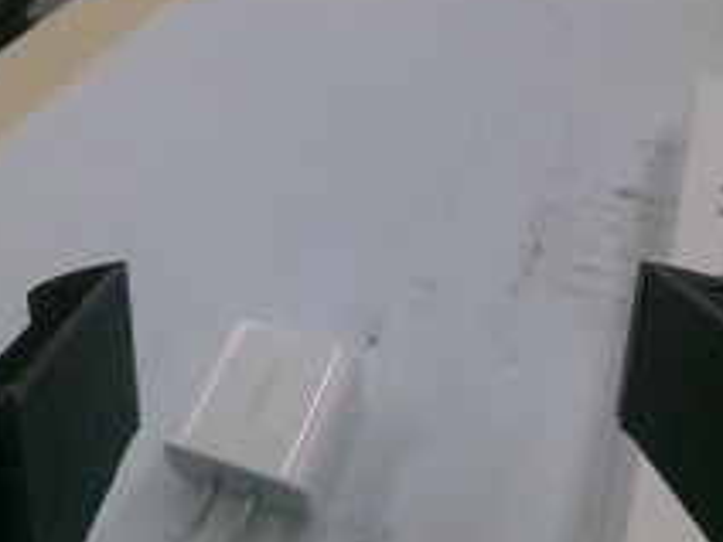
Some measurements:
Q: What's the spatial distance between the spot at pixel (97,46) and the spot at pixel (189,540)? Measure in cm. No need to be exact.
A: 29 cm
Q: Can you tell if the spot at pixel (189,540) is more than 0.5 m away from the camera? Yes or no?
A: No
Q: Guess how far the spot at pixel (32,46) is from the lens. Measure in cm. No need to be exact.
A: 41 cm
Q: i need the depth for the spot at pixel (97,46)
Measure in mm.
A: 401 mm
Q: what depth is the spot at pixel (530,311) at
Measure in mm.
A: 270 mm
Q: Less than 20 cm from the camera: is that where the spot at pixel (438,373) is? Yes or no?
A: No
